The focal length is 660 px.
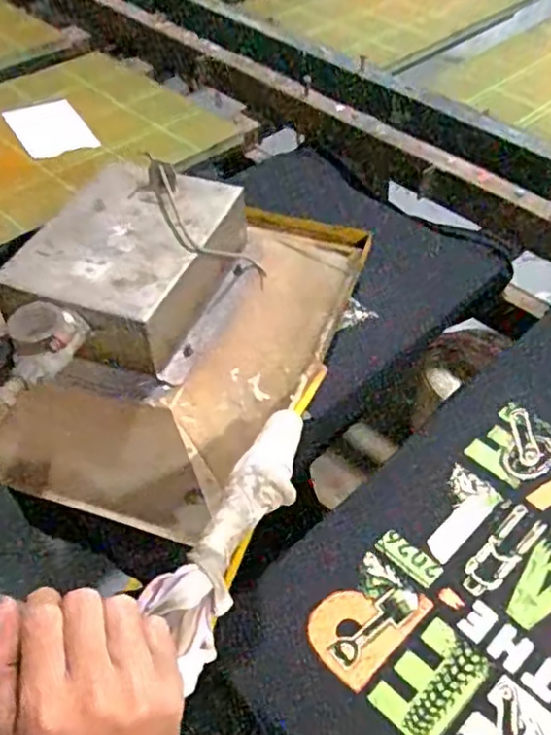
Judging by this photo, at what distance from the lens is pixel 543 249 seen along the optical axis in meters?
0.933

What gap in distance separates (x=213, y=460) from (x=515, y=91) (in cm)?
102.9

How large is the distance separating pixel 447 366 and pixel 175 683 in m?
0.572

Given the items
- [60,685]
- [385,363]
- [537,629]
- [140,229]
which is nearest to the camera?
[60,685]

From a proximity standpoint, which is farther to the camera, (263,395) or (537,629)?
(263,395)

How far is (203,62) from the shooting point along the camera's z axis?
122.6cm

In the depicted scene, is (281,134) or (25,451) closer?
(25,451)

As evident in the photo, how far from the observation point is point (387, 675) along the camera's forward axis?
0.508m

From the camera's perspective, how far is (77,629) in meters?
0.315

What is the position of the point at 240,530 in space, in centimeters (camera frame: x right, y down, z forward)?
(-2.4, 11.1, 43.3)

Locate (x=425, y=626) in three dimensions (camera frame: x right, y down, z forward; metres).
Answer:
(0.126, 0.220, 0.536)

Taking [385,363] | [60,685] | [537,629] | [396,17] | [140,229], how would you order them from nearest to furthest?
[60,685]
[537,629]
[140,229]
[385,363]
[396,17]

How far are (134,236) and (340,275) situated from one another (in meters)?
0.250

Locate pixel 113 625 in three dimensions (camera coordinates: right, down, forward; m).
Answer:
(-0.081, 0.130, 0.321)

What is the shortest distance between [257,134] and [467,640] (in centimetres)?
93.7

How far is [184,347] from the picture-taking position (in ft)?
1.958

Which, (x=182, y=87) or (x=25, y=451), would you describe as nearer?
(x=25, y=451)

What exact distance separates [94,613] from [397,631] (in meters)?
0.300

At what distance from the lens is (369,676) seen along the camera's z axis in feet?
1.666

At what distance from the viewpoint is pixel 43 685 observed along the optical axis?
0.977 feet

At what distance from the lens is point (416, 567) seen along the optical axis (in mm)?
574

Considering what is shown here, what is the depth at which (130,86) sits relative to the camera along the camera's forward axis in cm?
123.0

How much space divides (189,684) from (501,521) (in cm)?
35.2
